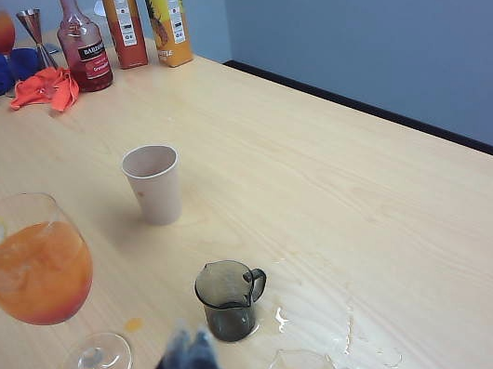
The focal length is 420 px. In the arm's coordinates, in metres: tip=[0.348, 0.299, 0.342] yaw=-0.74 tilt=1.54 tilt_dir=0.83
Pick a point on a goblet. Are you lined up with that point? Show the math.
Goblet: pixel (34, 274)
Where the gripper would land if lowered straight down: below the picture
Offset right in the picture ≈ -0.150 m
Offset up in the picture ≈ 0.157 m
Picture right, in the arm's axes = (cos(yaw), sin(yaw)) = (cos(-0.74), sin(-0.74)) = (0.738, -0.674)
Picture up, in the arm's axes = (-sin(yaw), cos(yaw)) = (0.674, 0.738)
Move = offset right × picture right + offset up × picture up = -0.150 × (0.738, -0.674) + 0.157 × (0.674, 0.738) = (-0.005, 0.217) m
Goal = tip + move = (0.348, 0.299) + (-0.005, 0.217) = (0.343, 0.516) m
Length of the move = √((-0.005)² + 0.217²) = 0.217 m
Lined up (within 0.02 m)? 0.217 ≥ 0.02, so no
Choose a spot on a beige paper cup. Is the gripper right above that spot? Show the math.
Beige paper cup: pixel (153, 185)
Where the gripper would land if lowered straight down: below the picture
Offset right in the picture ≈ -0.115 m
Offset up in the picture ≈ 0.373 m
Picture right, in the arm's axes = (cos(yaw), sin(yaw)) = (cos(-0.74), sin(-0.74)) = (0.738, -0.674)
Picture up, in the arm's axes = (-sin(yaw), cos(yaw)) = (0.674, 0.738)
Move = offset right × picture right + offset up × picture up = -0.115 × (0.738, -0.674) + 0.373 × (0.674, 0.738) = (0.167, 0.353) m
Goal = tip + move = (0.348, 0.299) + (0.167, 0.353) = (0.515, 0.652) m
Length of the move = √(0.167² + 0.353²) = 0.391 m
Lined up (within 0.02 m)? 0.391 ≥ 0.02, so no
